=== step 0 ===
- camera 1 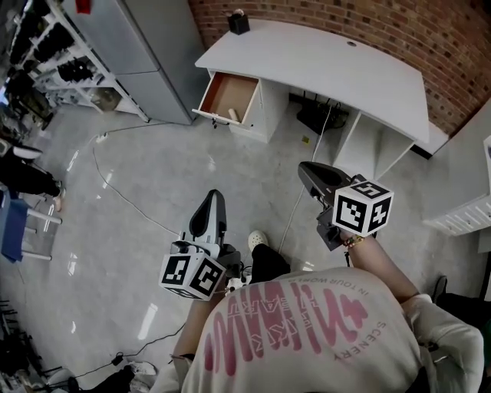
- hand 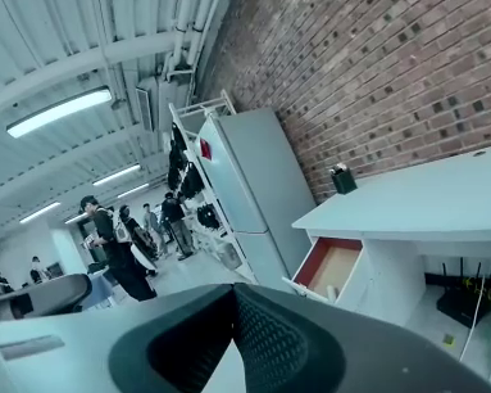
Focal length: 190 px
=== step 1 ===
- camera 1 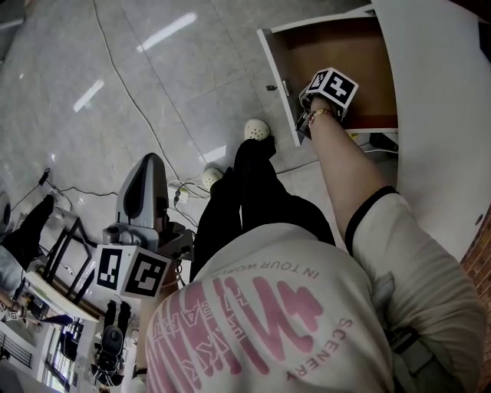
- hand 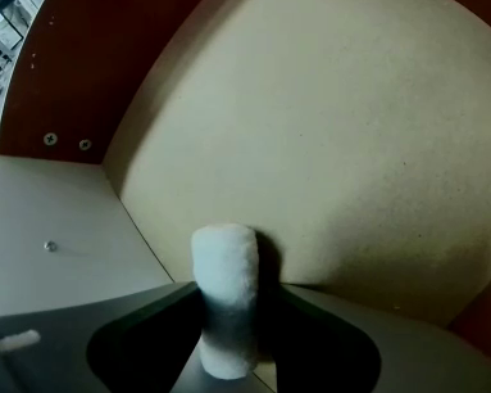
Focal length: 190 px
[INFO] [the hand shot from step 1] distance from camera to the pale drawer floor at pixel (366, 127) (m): 0.084
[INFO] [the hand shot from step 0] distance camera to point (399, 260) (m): 0.745
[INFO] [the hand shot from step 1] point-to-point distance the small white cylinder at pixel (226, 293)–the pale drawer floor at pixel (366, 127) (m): 0.108
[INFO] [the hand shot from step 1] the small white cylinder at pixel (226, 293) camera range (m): 0.092
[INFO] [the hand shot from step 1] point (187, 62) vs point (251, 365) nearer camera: point (251, 365)
